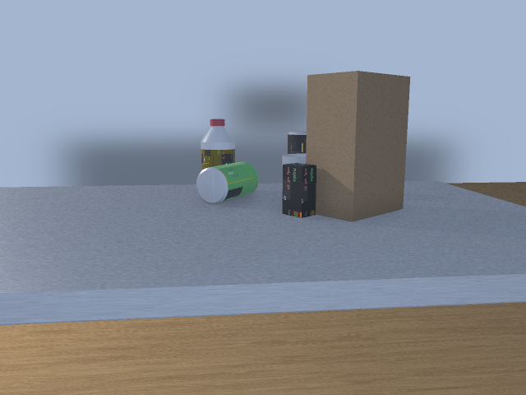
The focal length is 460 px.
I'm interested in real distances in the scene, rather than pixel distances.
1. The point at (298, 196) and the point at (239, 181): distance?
0.157 m
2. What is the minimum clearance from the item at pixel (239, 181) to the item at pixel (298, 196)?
0.110 m
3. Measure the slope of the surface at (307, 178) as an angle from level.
90°
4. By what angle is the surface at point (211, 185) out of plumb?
0°
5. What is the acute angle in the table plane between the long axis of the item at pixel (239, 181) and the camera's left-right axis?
63°
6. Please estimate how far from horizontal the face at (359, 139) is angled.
90°
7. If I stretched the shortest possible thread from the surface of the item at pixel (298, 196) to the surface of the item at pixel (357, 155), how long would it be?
0.004 m
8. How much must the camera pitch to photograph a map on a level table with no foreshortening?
80°
